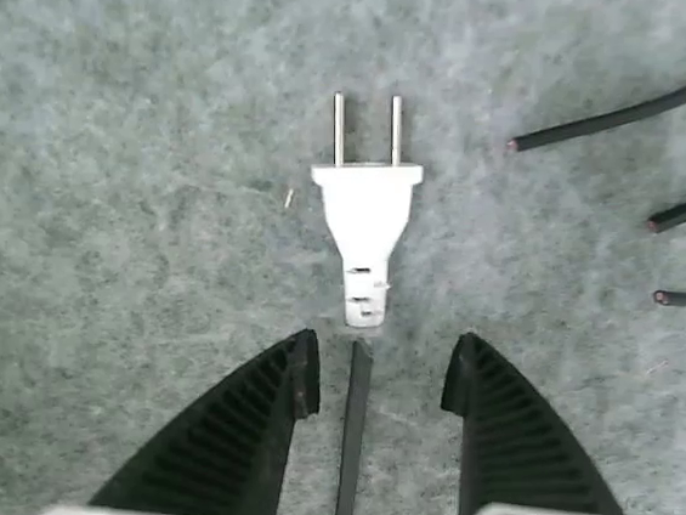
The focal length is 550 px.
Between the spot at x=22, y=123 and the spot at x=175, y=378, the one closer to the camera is the spot at x=22, y=123.
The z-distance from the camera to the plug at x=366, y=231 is 0.130 metres.
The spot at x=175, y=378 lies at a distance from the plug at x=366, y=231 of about 0.066 metres.
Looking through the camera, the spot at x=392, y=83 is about 0.127 metres away.
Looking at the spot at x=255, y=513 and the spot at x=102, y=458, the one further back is the spot at x=102, y=458.
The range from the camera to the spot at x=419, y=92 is 0.128 metres.
